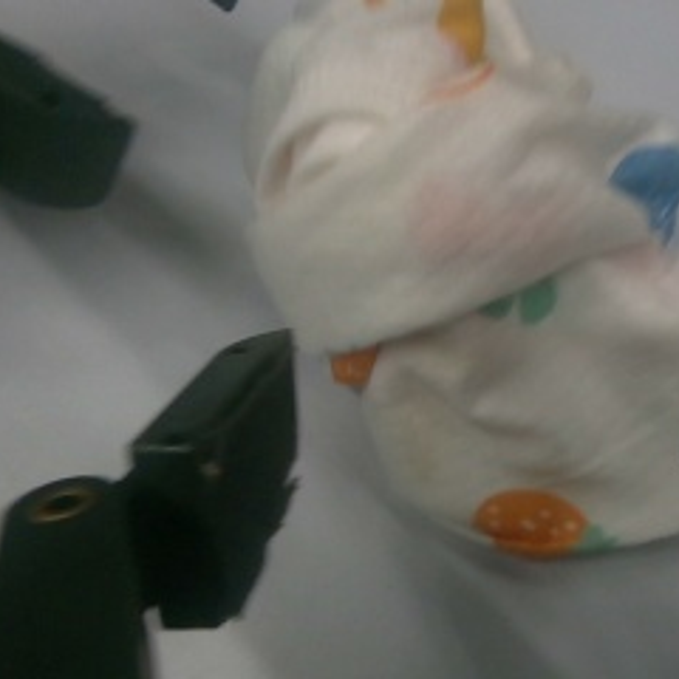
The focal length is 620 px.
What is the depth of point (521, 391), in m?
0.124
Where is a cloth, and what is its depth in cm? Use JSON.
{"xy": [510, 241], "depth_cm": 11.0}
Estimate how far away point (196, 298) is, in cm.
16.6
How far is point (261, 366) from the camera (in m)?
0.083
